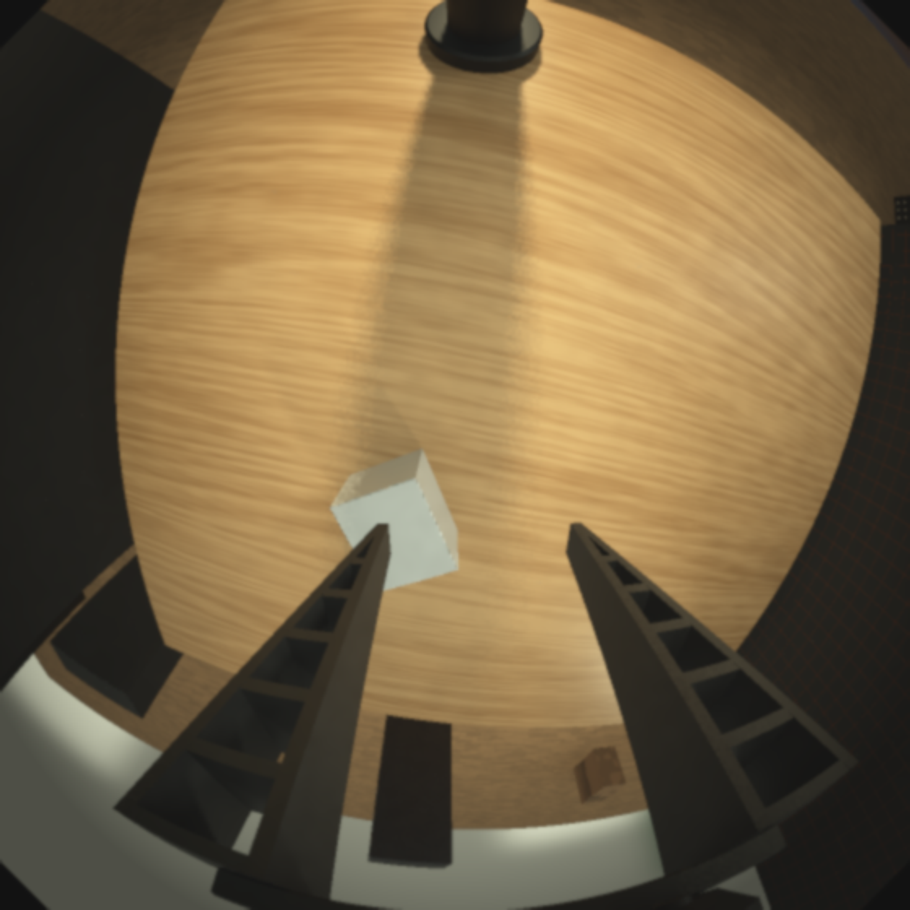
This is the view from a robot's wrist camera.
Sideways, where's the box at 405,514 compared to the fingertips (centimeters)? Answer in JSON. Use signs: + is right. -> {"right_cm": -4.0}
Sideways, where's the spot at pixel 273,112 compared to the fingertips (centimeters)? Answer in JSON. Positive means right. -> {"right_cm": -15.1}
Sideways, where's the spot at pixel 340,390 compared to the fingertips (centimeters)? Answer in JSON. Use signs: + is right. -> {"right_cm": -9.2}
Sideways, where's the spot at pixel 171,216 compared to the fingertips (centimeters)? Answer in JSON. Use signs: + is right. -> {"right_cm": -24.5}
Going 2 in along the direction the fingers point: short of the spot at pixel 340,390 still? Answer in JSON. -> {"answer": true}
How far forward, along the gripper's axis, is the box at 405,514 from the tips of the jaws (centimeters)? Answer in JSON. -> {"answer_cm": 8.6}
